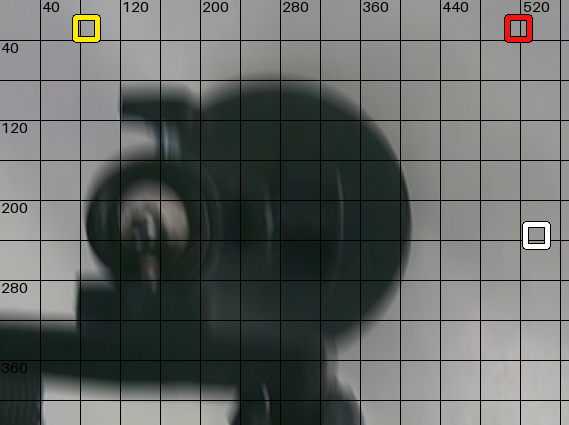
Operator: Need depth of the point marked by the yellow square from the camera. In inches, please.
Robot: 13.5
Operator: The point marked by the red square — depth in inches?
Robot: 12.3
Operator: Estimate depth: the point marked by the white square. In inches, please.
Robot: 12.2
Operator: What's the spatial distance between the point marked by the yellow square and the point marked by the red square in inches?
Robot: 7.0
